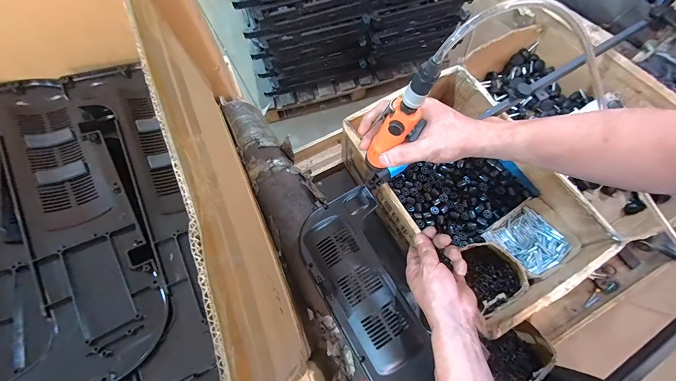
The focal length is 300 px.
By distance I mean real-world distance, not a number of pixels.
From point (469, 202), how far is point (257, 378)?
652mm

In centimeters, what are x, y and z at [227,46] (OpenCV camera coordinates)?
(-73.2, -94.7, 195.0)

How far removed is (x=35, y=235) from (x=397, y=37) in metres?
1.55

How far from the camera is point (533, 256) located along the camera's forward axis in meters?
0.68

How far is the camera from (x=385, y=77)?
166.9cm

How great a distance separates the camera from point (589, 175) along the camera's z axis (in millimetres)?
354

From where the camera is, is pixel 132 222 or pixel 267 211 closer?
pixel 132 222

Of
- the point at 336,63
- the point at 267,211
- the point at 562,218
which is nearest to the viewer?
the point at 267,211

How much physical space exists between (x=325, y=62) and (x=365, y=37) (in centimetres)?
22.5

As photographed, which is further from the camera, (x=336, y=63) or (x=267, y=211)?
(x=336, y=63)

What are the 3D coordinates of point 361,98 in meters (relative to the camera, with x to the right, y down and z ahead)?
(0.137, -0.532, 1.717)

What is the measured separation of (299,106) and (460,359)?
1482 millimetres

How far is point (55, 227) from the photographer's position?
38.4 cm

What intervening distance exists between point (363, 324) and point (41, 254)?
1.418 feet

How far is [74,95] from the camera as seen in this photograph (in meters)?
0.46

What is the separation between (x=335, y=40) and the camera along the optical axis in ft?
4.56

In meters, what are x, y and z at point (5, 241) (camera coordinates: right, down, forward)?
(-0.422, 0.065, 0.375)

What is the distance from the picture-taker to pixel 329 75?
1548 mm

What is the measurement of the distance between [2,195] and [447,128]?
59.3cm

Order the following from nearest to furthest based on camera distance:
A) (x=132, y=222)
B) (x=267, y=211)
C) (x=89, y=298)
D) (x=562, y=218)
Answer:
(x=89, y=298)
(x=132, y=222)
(x=267, y=211)
(x=562, y=218)

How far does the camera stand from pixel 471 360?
1.197ft

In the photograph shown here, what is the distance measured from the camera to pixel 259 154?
2.061 feet

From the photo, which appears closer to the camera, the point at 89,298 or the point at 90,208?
the point at 89,298
